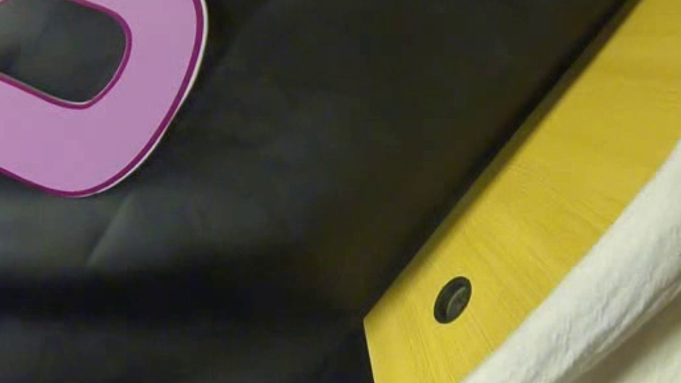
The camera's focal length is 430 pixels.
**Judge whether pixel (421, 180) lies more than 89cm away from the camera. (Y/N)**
N

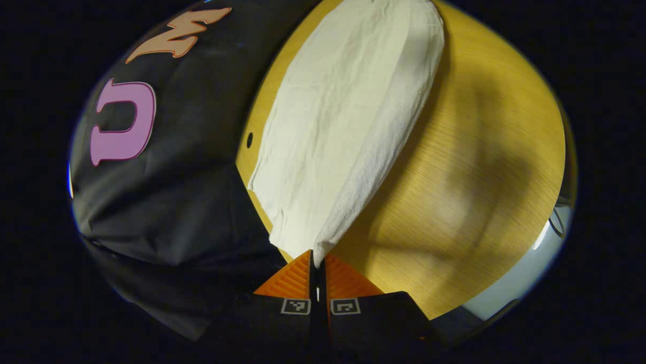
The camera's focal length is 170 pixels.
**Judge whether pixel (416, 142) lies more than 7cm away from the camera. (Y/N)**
Y

